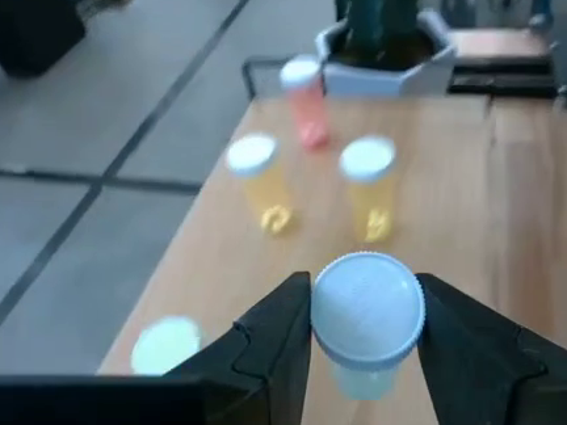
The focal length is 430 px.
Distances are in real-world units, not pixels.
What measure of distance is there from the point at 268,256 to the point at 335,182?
7.1cm

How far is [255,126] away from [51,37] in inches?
122.11

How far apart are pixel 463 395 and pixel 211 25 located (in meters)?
3.159

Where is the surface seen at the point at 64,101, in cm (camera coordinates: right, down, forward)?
(-124.7, -63.8, 259.9)

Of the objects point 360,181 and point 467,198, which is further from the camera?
point 467,198

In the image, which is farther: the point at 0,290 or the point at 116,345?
the point at 0,290

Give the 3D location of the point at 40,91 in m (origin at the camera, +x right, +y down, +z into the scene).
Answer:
(-1.461, -0.734, 2.747)

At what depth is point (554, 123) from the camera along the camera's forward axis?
1.576 feet

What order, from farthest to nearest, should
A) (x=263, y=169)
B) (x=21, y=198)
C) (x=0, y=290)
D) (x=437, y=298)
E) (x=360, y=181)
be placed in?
(x=21, y=198)
(x=0, y=290)
(x=263, y=169)
(x=360, y=181)
(x=437, y=298)

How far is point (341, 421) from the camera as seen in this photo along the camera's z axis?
0.188 meters

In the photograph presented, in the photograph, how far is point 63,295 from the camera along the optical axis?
159.5 cm

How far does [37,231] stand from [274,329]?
81.34 inches

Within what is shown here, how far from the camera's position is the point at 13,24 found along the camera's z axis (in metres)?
2.643

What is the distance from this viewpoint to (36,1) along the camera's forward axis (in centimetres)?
277.6

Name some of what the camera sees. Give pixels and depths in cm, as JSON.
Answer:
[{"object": "pale-capped bottle", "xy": [365, 314], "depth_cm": 9.2}]

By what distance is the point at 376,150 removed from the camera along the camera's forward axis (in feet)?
0.696

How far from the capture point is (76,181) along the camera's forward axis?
2055 mm

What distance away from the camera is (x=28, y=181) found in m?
2.136
